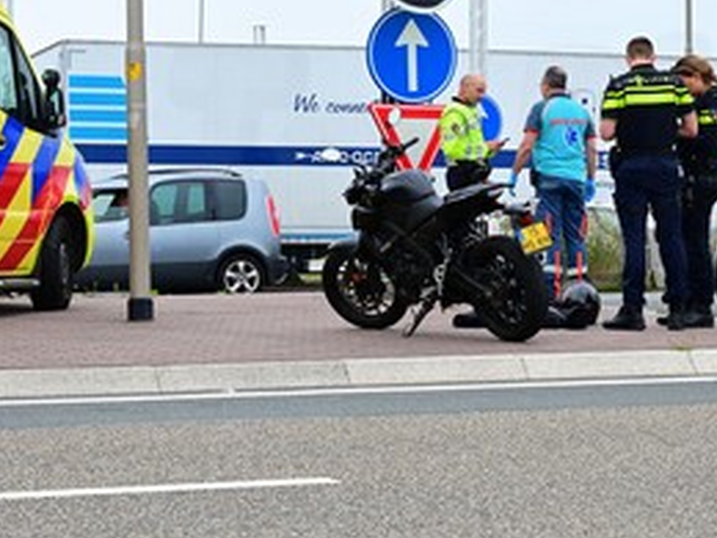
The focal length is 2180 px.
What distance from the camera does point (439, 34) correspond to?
15385 millimetres

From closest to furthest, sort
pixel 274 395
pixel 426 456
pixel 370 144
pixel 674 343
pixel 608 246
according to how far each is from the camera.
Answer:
pixel 426 456, pixel 274 395, pixel 674 343, pixel 608 246, pixel 370 144

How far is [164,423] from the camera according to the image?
986cm

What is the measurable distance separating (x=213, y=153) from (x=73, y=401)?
19.4 metres

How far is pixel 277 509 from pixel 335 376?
4.93 meters

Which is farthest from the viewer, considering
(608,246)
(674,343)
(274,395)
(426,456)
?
(608,246)

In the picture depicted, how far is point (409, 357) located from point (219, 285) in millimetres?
10829

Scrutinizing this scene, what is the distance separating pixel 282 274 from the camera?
23544 millimetres

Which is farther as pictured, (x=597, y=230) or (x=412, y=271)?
(x=597, y=230)

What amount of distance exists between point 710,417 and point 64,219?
27.9 feet

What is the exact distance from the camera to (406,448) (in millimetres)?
8894

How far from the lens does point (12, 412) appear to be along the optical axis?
10474mm

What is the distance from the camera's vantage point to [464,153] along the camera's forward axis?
14.8 meters

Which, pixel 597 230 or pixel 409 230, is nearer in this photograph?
pixel 409 230

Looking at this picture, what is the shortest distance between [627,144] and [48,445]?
21.1ft

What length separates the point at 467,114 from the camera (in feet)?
48.9

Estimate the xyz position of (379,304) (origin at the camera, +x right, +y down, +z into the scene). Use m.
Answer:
(0.14, 0.24, 14.51)

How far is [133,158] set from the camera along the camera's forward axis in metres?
15.7

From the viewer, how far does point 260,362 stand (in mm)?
12170

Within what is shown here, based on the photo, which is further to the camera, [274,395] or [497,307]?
[497,307]

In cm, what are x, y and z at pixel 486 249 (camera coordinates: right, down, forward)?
(80, -12, 1368)

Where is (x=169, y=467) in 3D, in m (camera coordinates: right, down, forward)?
(-0.71, 0.75, 8.26)

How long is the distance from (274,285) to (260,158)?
6.94 metres
